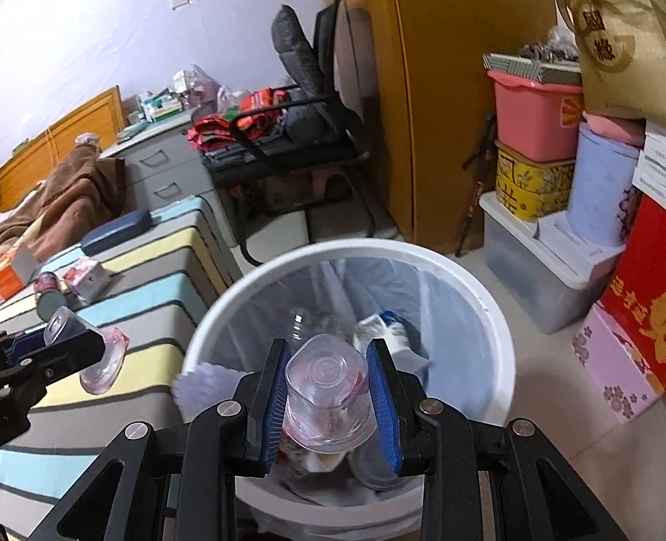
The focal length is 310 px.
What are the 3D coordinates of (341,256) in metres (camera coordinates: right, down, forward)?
(0.008, -0.014, 0.293)

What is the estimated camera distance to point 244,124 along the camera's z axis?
741 millimetres

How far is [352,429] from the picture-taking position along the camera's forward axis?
0.110 m

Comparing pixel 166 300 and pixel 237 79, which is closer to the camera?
pixel 166 300

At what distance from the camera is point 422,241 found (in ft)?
3.079

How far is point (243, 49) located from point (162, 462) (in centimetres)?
152.8

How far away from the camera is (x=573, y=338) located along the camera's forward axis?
65.9 cm

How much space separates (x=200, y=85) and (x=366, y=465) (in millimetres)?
1451

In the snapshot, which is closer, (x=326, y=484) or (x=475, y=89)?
(x=326, y=484)

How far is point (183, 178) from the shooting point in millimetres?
995

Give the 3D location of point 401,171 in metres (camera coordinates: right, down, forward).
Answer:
(0.198, -0.283, 0.846)

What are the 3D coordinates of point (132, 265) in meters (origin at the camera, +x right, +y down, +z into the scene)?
(-0.269, -0.008, 0.356)

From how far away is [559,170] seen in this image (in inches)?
23.12

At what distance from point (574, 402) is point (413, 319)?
628 mm

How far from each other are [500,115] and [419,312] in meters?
0.652

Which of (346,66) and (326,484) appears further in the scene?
(346,66)

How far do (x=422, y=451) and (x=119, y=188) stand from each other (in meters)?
1.208

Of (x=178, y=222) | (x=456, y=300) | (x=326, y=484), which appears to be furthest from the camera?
(x=178, y=222)

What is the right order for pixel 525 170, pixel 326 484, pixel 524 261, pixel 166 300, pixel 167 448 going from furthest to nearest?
pixel 524 261 > pixel 525 170 > pixel 166 300 > pixel 326 484 > pixel 167 448

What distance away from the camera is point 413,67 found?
598 millimetres

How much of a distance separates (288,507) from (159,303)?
243mm

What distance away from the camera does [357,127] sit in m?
0.808

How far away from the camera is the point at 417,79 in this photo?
61.8cm
